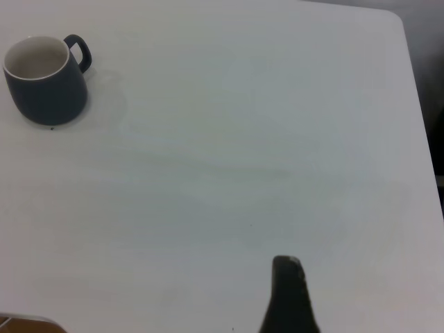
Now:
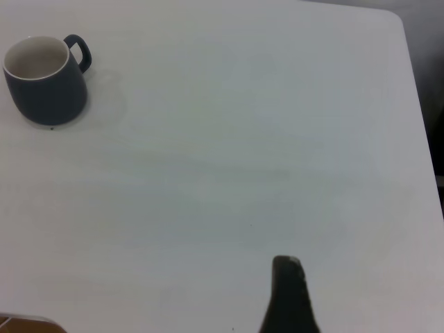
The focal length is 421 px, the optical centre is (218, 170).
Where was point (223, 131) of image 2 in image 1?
[223, 131]
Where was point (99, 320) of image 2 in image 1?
[99, 320]
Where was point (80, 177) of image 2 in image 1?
[80, 177]
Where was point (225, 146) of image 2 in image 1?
[225, 146]
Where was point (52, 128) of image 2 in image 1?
[52, 128]
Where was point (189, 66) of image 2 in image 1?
[189, 66]
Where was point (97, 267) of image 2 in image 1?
[97, 267]
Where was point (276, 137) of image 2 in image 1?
[276, 137]
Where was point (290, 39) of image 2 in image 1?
[290, 39]
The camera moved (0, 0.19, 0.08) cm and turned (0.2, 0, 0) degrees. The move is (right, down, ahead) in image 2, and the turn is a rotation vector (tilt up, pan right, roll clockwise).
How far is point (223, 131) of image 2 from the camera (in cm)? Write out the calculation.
Match in image 1: (223, 131)
Lens distortion: small
With the camera's turn undone = (223, 131) rotated by (-0.2, 0, 0) degrees = (223, 132)
Disparity in y = 132 − 131 = 1 px, too small to triangulate
Estimated depth ≈ 59.1 cm
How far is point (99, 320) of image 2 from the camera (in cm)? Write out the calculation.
Match in image 1: (99, 320)
Lens distortion: small
With the camera's turn undone = (99, 320) rotated by (-0.2, 0, 0) degrees = (99, 322)
Disparity in y = 322 − 320 = 2 px, too small to triangulate
Estimated depth ≈ 45.7 cm
